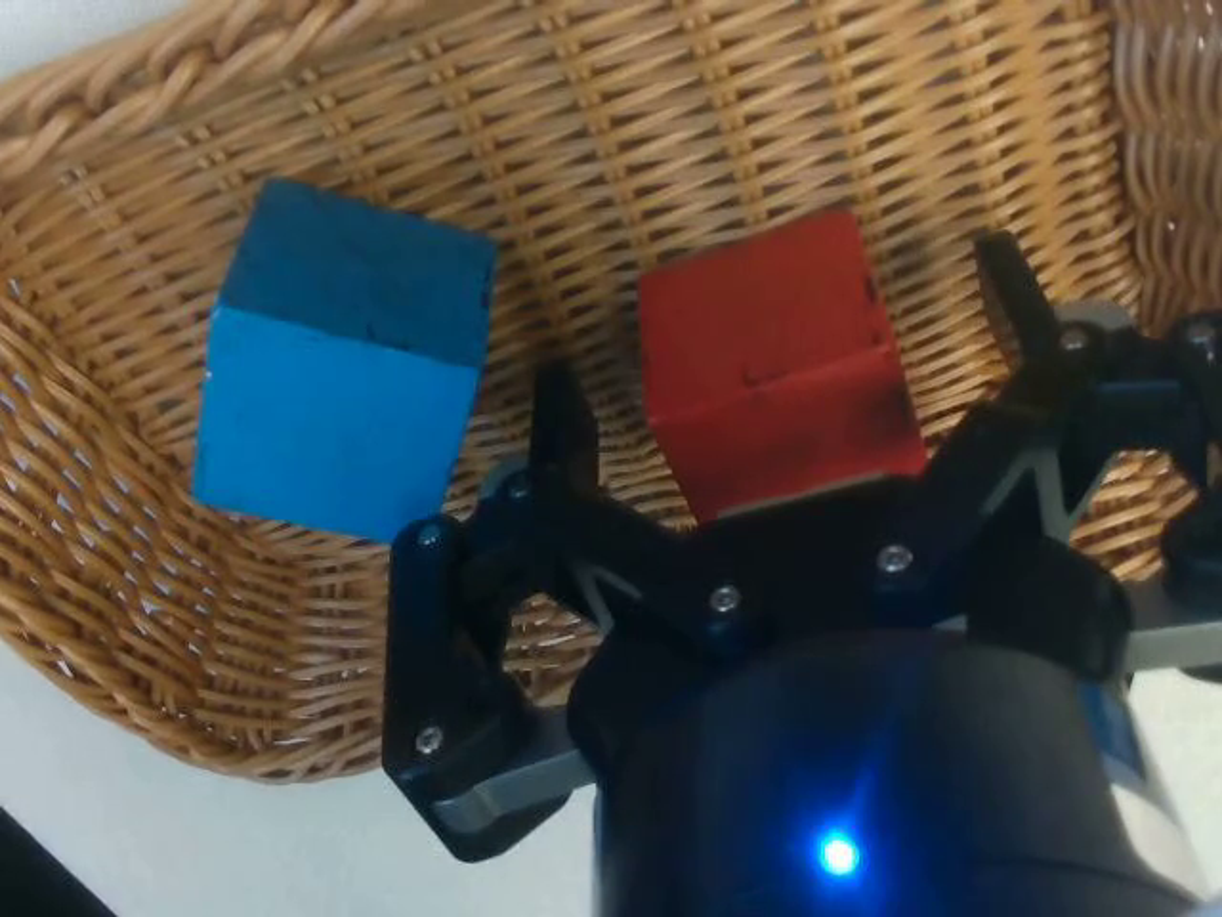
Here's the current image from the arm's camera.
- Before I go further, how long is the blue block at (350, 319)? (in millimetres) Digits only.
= 67
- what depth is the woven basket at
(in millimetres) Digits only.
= 244
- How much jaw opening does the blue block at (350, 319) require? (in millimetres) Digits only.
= 48
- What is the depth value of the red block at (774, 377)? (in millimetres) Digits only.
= 223
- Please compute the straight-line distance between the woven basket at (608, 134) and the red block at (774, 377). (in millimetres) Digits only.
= 65
